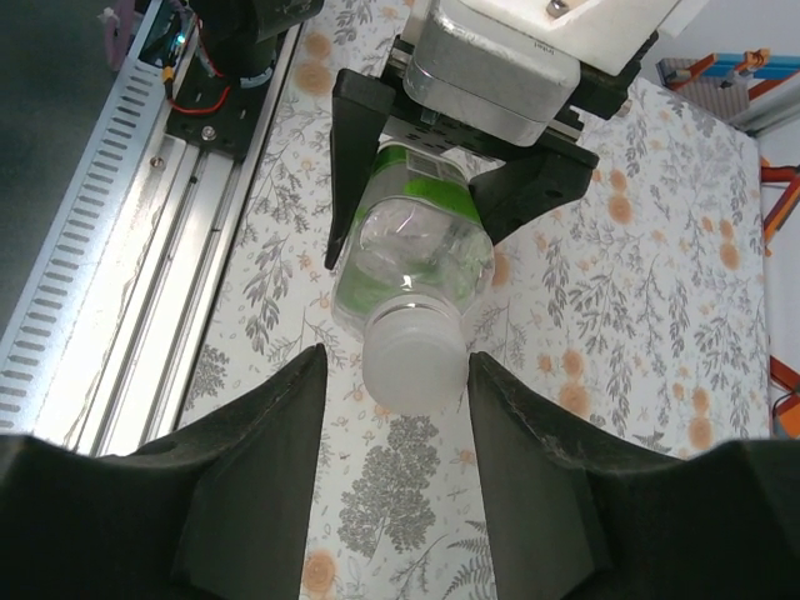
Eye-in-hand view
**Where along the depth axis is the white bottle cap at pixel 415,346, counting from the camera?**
14.5 cm

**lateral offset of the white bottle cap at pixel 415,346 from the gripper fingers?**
right 0.6 cm

